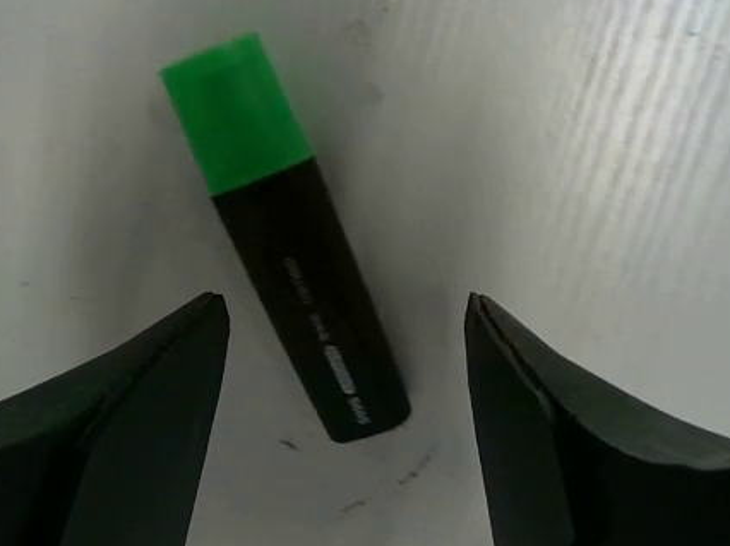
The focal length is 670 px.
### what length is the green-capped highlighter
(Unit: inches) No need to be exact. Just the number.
4

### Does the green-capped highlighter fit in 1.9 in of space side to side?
yes

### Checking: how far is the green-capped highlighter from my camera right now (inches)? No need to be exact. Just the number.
6

